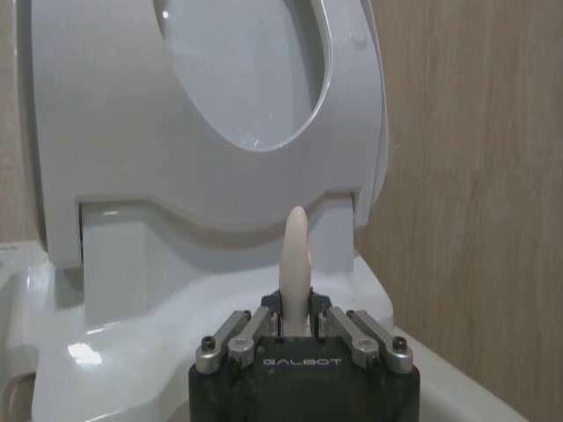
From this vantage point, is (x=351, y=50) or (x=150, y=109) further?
(x=351, y=50)

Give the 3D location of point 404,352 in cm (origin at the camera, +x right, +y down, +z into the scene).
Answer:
(5.0, 4.3, 11.8)

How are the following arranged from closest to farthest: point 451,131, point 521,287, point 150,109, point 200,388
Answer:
point 200,388
point 150,109
point 521,287
point 451,131

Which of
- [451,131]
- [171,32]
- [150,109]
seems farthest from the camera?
[451,131]

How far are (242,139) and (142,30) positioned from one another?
131 mm

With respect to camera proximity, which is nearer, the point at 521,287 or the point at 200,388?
the point at 200,388

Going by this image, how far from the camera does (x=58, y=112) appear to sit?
21.6 cm

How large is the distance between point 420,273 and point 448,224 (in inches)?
4.21

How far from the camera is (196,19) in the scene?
344 mm

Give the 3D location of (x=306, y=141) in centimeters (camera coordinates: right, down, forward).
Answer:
(2.7, -6.3, 32.7)

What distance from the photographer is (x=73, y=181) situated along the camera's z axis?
224 mm

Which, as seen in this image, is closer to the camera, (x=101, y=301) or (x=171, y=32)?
(x=101, y=301)

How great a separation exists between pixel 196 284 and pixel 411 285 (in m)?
0.542

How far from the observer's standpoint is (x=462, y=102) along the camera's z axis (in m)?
0.568

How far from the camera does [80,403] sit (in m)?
0.202

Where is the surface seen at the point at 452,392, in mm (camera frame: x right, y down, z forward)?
(149, 118, 248)

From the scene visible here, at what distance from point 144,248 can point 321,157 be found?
204 millimetres

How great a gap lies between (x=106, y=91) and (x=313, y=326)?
212mm

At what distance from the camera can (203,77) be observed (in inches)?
13.24

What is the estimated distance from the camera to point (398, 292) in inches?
27.63

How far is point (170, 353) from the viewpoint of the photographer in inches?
9.70

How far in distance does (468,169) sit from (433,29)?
9.73 inches

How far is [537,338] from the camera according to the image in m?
0.470
